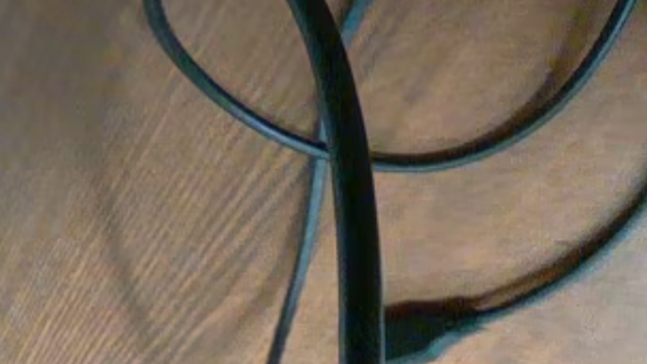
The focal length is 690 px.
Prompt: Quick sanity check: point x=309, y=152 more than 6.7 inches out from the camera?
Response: yes

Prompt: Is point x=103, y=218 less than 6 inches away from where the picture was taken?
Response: no

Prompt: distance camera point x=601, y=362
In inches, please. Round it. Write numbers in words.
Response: ten inches

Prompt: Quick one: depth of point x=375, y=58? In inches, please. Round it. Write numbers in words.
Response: ten inches

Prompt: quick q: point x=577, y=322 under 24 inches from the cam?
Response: yes

